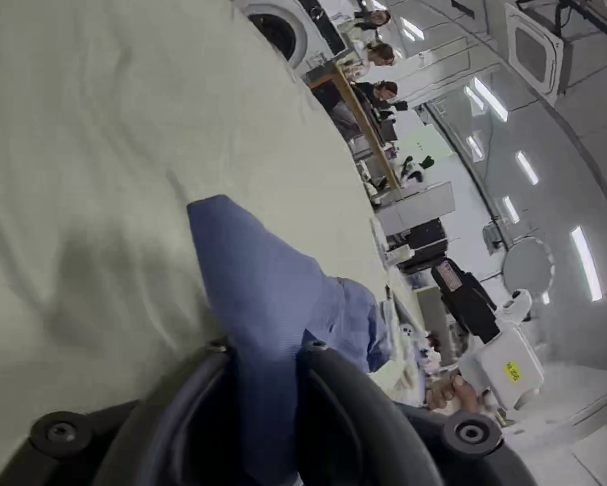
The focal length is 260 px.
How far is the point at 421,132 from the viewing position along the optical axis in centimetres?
505.8

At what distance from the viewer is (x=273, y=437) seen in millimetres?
78

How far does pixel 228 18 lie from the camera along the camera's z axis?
0.441 metres

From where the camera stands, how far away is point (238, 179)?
26.6 cm

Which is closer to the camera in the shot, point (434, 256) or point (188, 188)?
point (188, 188)

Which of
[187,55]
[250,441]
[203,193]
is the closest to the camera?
[250,441]

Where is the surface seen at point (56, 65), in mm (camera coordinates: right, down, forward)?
(-161, -115, 90)

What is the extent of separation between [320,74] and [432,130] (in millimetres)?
4806

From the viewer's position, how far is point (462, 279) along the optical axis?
0.300 metres

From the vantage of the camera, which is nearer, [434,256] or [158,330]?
[158,330]

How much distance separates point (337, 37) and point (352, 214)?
1.058 meters

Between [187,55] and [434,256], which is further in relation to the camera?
[434,256]

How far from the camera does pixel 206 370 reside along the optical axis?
77 millimetres

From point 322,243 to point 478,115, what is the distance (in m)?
8.768

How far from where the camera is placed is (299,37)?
1.068 metres

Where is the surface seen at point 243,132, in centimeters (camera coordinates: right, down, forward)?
(-7.5, -14.3, 31.0)

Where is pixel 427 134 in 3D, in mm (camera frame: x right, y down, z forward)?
(2748, -2246, 4982)

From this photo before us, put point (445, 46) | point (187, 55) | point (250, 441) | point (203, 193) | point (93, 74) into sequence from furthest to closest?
point (445, 46) > point (187, 55) > point (203, 193) > point (93, 74) > point (250, 441)

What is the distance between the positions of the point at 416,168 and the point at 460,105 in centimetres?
499.1

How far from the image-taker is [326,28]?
103.7 cm

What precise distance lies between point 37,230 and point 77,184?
0.037 m

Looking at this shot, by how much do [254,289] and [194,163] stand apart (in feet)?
0.514

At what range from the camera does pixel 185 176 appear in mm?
193
